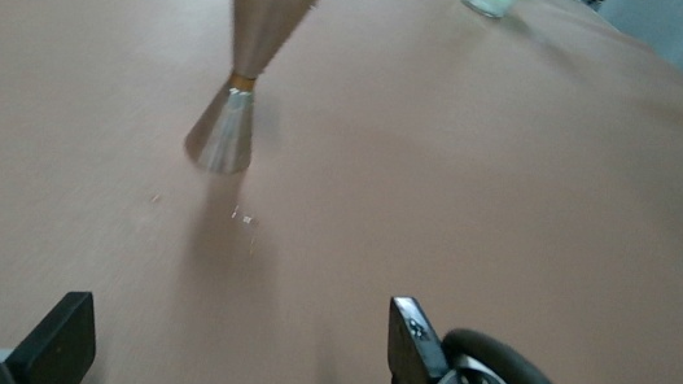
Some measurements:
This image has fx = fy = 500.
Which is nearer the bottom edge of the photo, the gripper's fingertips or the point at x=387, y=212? the gripper's fingertips
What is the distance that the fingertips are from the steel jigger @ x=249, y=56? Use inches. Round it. 5 inches
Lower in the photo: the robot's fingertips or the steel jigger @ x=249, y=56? the robot's fingertips
